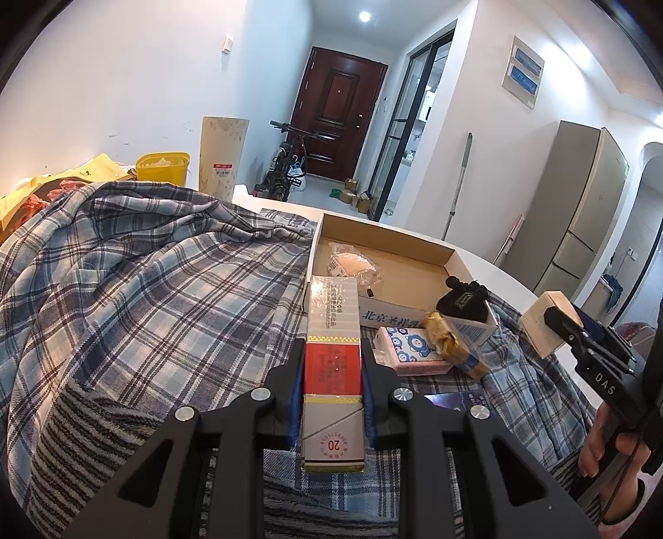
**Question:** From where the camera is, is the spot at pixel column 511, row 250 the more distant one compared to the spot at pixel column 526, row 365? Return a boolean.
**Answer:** true

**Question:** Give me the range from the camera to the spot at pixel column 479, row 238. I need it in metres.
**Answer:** around 1.637 metres

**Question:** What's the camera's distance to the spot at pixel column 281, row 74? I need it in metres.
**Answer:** around 1.932 metres

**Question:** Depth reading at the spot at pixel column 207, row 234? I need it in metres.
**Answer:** around 0.307 metres

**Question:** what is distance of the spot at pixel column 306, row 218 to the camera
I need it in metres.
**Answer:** around 0.467 metres

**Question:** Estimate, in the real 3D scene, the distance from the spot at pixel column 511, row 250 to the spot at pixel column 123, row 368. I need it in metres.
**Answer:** around 2.216 metres

